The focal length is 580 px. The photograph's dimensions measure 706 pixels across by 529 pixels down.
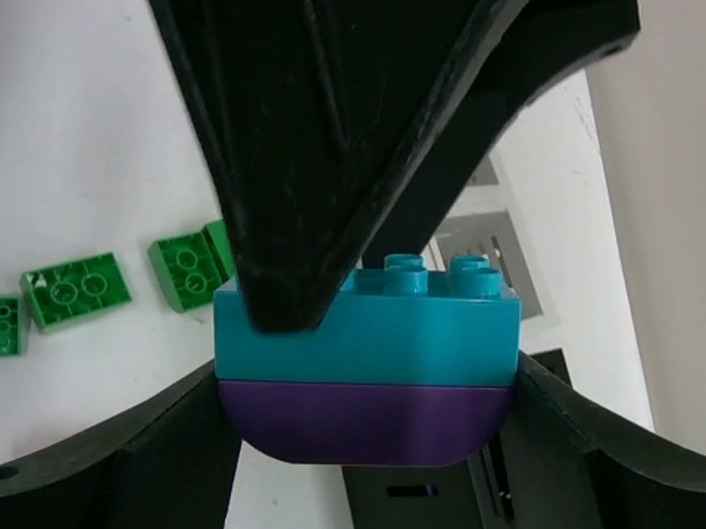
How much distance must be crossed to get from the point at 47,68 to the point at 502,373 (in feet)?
1.228

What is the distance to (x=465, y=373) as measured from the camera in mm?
121

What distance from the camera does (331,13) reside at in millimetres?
85

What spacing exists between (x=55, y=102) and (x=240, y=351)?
326 mm

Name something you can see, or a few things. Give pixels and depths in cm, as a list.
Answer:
- teal brick (362, 334): 12.0 cm

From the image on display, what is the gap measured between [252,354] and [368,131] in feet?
0.180

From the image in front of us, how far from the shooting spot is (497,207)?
14.99 inches

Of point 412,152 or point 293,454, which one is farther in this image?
point 293,454

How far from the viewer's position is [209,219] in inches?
16.16

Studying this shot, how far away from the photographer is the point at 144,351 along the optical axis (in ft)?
1.177

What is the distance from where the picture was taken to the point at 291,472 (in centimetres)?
38.3

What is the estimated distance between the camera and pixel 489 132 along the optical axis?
0.618 feet

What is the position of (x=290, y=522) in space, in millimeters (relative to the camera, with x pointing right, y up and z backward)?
(-40, -167, -371)

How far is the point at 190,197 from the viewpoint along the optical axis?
40.8 centimetres

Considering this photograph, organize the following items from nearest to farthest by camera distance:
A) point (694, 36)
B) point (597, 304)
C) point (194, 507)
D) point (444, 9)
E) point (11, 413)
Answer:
point (444, 9), point (194, 507), point (11, 413), point (597, 304), point (694, 36)

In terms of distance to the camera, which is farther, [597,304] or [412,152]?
[597,304]

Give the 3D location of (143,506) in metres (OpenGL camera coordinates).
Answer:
(-0.031, -0.036, -0.088)

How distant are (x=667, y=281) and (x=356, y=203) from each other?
2.245ft
